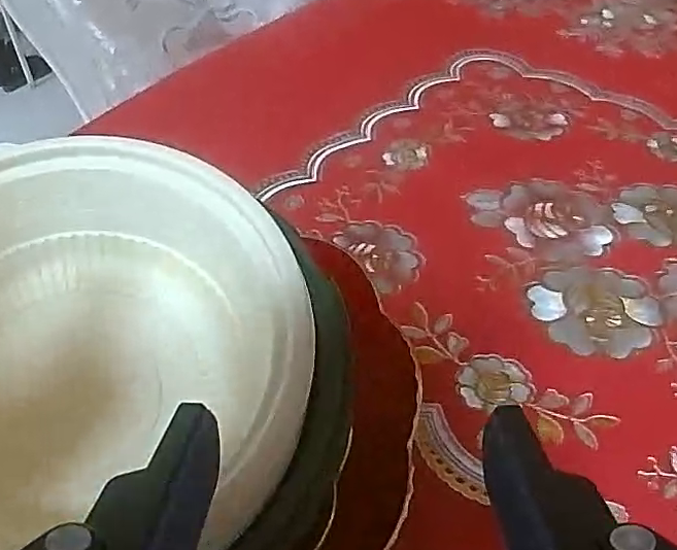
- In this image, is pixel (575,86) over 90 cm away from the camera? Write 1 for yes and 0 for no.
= 0
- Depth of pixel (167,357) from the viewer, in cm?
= 18.1
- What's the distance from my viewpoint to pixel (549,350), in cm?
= 24.4
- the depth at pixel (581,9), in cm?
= 46.1
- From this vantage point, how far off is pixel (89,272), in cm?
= 19.6
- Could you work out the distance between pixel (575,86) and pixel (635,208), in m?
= 0.124
